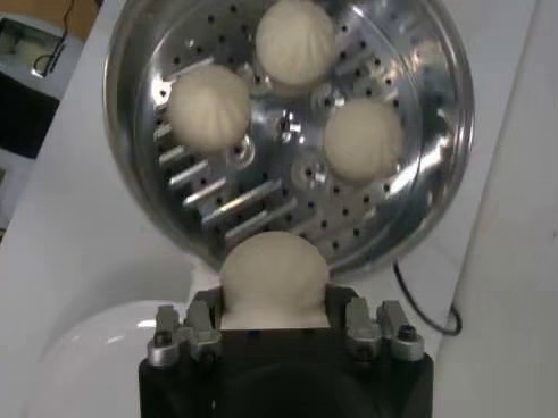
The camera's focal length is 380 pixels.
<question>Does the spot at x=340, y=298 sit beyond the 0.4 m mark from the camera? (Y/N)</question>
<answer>N</answer>
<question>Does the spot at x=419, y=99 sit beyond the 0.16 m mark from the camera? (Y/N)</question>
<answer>Y</answer>
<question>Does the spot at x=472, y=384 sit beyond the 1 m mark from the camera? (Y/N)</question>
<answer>N</answer>
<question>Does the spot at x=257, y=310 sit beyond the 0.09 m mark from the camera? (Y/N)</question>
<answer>Y</answer>
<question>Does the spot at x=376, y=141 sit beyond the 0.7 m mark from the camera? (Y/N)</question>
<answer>N</answer>
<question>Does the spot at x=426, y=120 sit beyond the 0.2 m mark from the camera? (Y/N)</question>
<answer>Y</answer>
